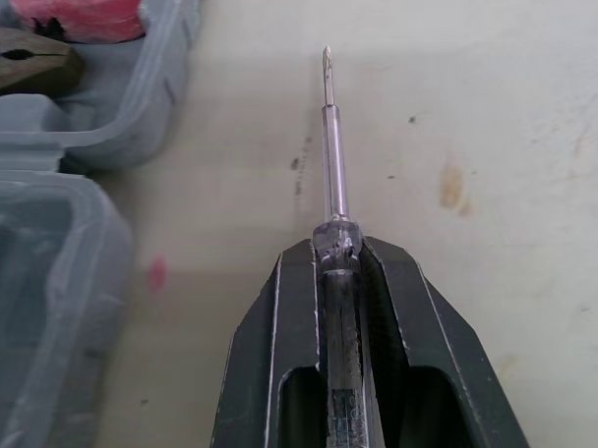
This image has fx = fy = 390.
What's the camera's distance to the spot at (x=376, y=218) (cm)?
10.4 cm.

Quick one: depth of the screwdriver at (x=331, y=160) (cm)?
11.0 cm.

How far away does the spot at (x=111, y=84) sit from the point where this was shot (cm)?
11.8 cm.

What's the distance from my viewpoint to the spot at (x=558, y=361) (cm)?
8.6 cm.

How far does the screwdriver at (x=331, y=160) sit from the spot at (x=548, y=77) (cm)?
7.3 cm.

